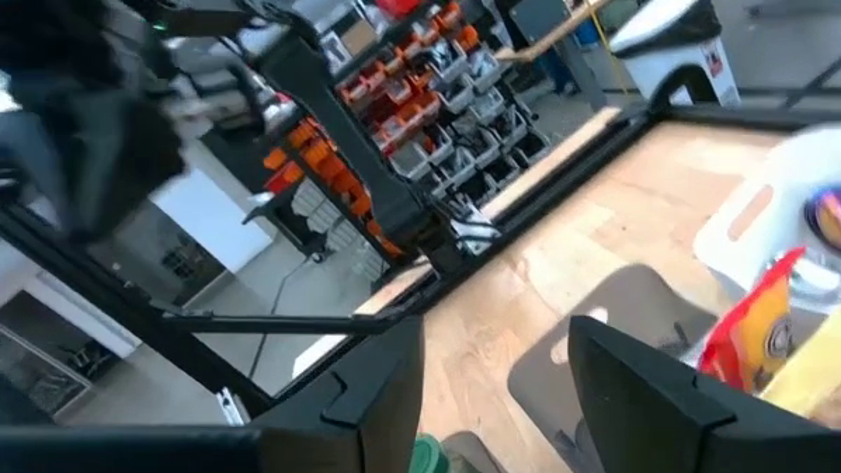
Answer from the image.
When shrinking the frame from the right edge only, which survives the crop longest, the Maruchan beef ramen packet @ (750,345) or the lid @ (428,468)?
the lid
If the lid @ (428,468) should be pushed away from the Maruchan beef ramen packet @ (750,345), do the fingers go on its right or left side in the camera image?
right
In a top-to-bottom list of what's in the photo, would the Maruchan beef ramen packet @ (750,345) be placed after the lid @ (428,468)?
no
